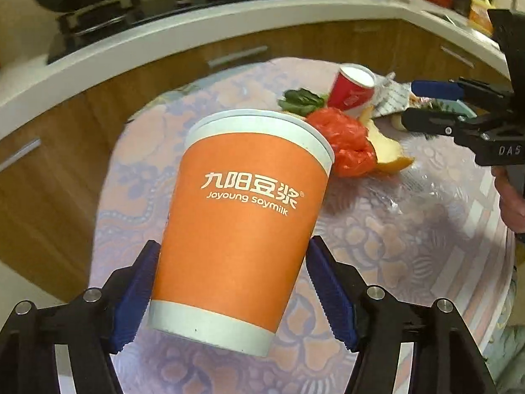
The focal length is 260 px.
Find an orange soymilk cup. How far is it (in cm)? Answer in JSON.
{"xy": [242, 223], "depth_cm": 9.4}
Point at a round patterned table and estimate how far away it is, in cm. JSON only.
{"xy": [424, 249], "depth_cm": 20.3}
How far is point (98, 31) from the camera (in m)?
0.414
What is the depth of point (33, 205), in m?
0.393
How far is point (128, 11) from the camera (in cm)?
50.7
